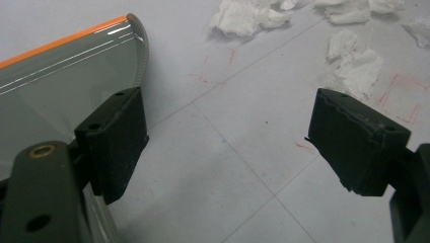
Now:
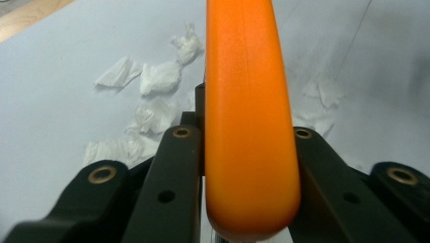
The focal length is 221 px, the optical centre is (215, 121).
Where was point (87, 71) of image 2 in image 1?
out of view
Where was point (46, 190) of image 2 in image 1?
[183, 26]
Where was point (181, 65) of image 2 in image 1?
out of view
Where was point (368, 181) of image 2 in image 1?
on the gripper
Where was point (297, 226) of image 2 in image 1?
on the gripper
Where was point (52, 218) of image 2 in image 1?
on the gripper
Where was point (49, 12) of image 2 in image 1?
out of view
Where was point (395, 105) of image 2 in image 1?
out of view
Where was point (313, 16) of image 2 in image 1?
out of view
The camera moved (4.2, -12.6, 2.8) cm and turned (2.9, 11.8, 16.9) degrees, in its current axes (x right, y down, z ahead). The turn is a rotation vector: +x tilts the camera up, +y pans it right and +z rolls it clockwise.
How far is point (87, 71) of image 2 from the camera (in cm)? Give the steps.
Same point in image 1: out of view, so can't triangulate
Depth by eye: about 25.9 cm
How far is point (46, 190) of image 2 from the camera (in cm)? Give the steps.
Same point in image 1: (183, 26)
Lens distortion: small
Without the rotation = (183, 26) rotated by (-2.9, -11.8, -16.9) degrees = (110, 54)
Shift in y = 54 - 190 = -136 px
Pixels from centre = 54 - 121 = -67 px
Depth = (focal length * move down - pixels from centre * move ahead) / shift = (221 * (-12.6) - (-67) * 2.8) / (-136) = (-2784.6 - (-187.6)) / (-136) = -2597 / (-136) = 19.1 cm
